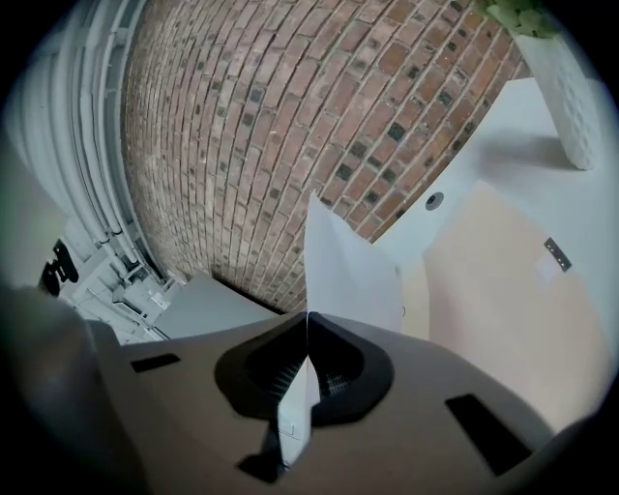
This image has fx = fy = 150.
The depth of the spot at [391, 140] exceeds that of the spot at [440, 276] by 4.3 in.
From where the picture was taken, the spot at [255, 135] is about 15.5 in away.
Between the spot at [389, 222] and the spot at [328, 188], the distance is 9.6 in.
